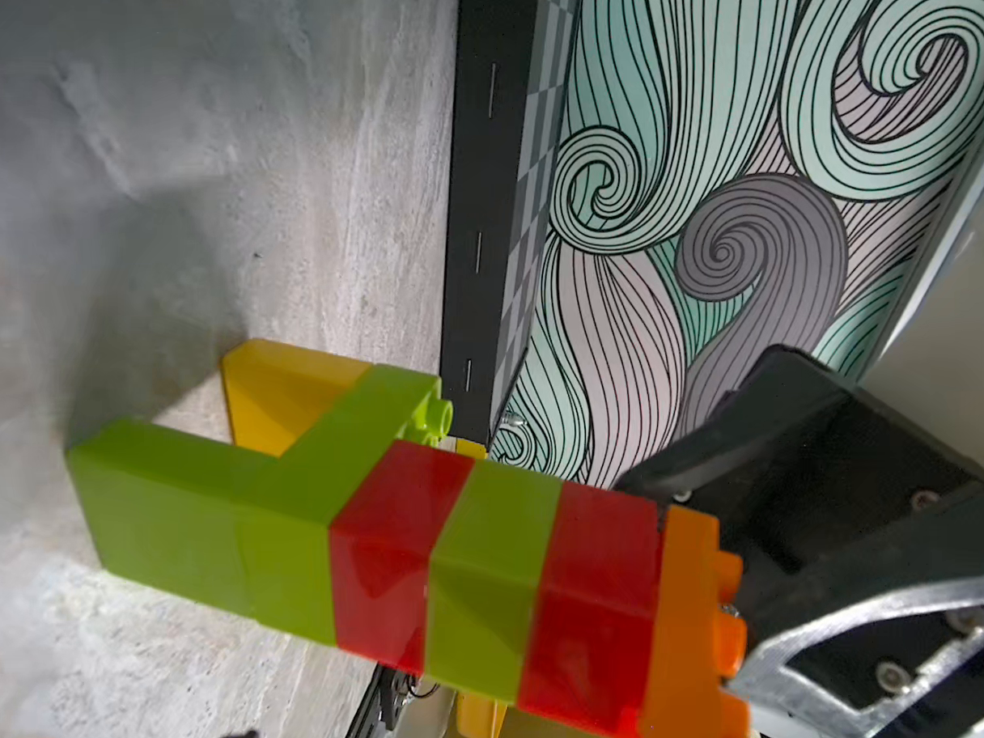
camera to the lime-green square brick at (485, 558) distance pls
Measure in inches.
3.6 in
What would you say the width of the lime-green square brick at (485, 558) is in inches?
0.7 in
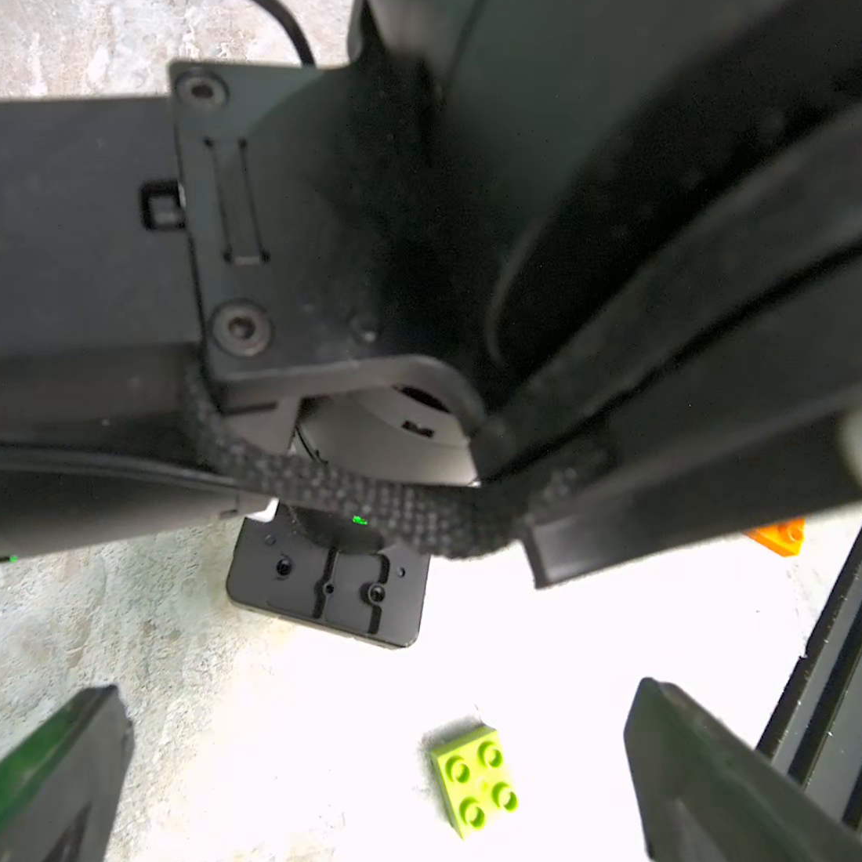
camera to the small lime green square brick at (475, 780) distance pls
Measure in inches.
9.6 in
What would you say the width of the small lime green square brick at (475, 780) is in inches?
1.3 in
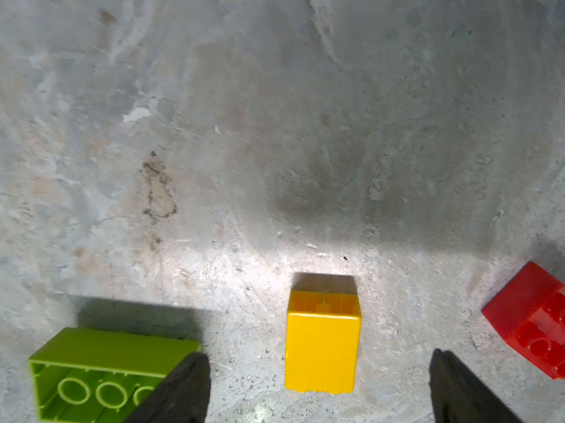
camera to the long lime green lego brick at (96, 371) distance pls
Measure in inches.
5.2 in
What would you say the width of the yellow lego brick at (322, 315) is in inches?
1.2 in
